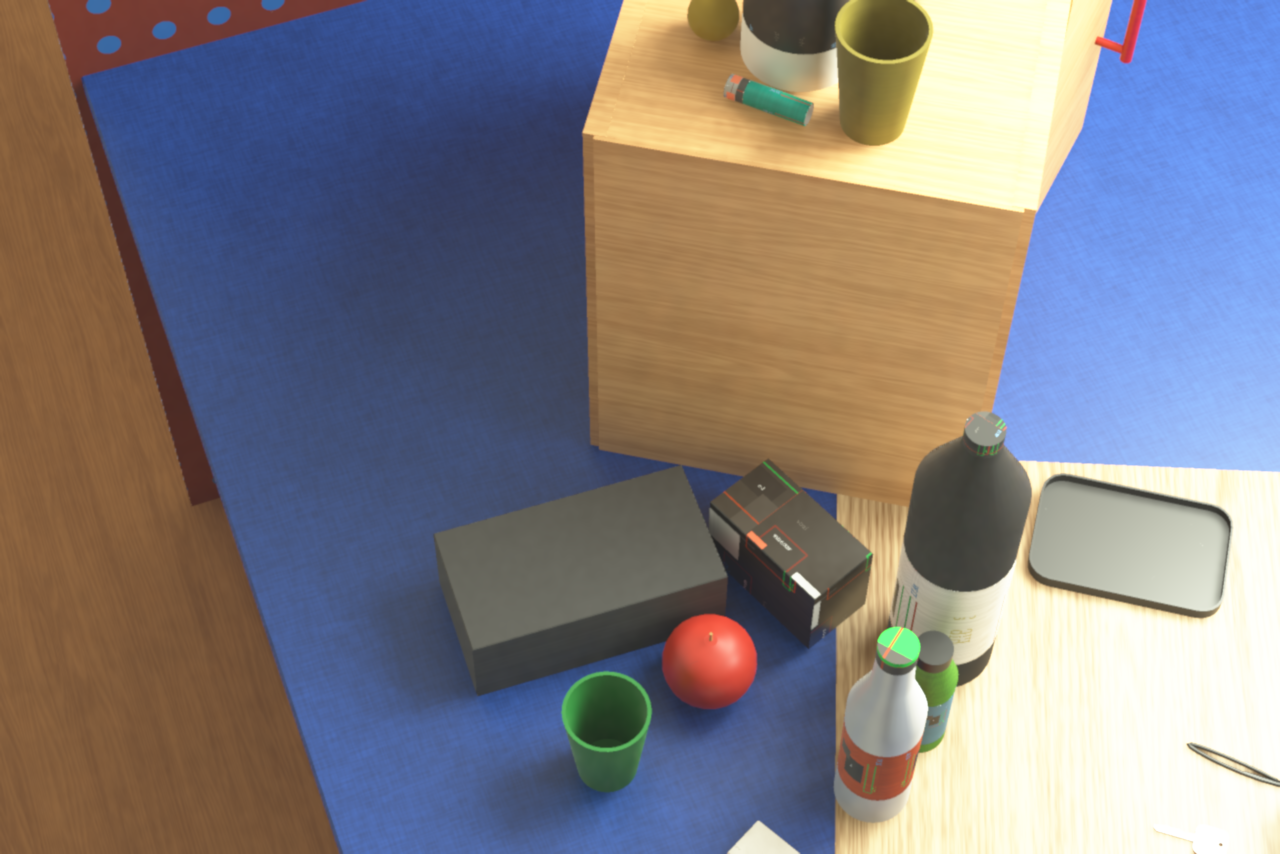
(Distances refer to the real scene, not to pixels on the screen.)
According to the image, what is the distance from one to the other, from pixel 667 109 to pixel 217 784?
4.209ft

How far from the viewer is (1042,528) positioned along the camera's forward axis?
2.02 m

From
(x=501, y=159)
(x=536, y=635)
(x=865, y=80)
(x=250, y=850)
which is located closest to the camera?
(x=865, y=80)

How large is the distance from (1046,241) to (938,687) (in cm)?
55.1

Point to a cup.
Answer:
(606,724)

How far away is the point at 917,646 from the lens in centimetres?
169.2

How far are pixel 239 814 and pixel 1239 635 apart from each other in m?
1.24

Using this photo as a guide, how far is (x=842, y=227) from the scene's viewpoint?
174.9cm

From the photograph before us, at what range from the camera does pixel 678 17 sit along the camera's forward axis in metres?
1.80

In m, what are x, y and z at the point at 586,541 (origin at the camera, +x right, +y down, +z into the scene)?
(-0.043, 0.093, 1.921)

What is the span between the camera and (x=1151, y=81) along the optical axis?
2312mm

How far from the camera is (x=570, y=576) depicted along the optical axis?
190.3cm

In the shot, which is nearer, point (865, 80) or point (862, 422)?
point (865, 80)

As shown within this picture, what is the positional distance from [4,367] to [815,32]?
1670 millimetres

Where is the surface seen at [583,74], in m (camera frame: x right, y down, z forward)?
(-0.055, -0.344, 2.315)

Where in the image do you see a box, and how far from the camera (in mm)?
[789,553], 1910 mm

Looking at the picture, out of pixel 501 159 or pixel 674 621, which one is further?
pixel 501 159

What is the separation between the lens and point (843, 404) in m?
1.93

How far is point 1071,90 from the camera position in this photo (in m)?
2.12
